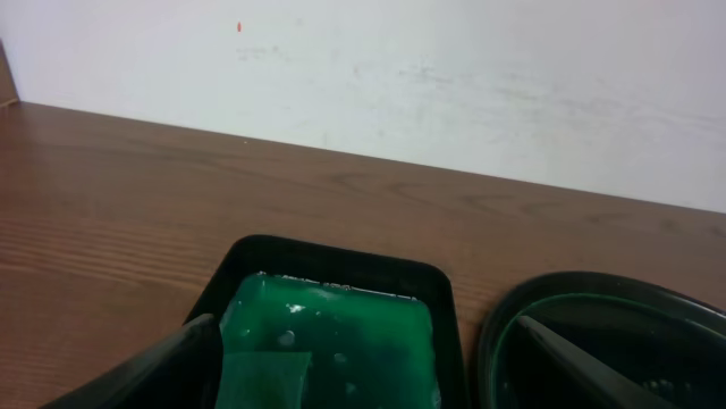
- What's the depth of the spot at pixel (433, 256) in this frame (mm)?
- About 409 millimeters
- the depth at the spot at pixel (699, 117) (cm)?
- About 57.1 centimeters
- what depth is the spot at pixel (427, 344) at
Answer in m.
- About 0.300 meters
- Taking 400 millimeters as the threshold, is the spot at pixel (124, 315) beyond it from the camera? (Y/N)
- N
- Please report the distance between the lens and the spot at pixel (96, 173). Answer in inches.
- About 17.3 inches
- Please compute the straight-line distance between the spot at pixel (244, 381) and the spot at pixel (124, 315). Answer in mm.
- About 127 millimeters
